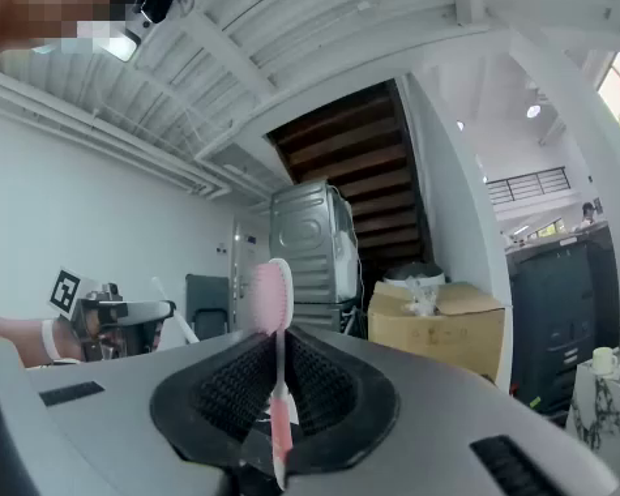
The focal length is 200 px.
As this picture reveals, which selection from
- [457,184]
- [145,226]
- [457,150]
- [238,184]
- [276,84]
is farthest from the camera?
[238,184]

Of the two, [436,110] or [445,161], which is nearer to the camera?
[436,110]

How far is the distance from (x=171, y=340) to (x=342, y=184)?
251.9cm

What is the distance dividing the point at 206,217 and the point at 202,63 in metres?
1.87

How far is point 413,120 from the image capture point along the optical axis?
60.38 inches

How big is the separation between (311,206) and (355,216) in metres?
1.26

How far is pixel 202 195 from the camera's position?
2397 mm

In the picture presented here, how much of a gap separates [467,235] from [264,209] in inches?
110.19

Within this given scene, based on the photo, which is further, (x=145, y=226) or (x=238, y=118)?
(x=145, y=226)

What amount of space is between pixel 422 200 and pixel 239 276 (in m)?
2.60

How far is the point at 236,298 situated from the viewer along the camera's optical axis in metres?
2.67

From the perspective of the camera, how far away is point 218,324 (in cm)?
222.8

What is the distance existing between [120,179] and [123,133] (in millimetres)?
530

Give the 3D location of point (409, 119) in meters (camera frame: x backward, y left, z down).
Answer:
(-1.530, -0.953, -1.166)

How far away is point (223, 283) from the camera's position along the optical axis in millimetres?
2426

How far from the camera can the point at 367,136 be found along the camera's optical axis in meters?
1.62

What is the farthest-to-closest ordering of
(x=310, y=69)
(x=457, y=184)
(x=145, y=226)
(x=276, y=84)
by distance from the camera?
(x=145, y=226), (x=276, y=84), (x=310, y=69), (x=457, y=184)

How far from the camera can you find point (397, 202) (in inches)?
81.75

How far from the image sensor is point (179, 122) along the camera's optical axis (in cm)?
150.3

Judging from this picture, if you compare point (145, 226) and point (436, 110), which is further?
point (145, 226)

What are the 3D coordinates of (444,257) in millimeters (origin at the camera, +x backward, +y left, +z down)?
(-1767, -1311, 118)

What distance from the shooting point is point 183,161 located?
6.208 feet

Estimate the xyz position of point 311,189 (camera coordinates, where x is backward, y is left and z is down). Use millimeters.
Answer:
(-1338, -13, -404)
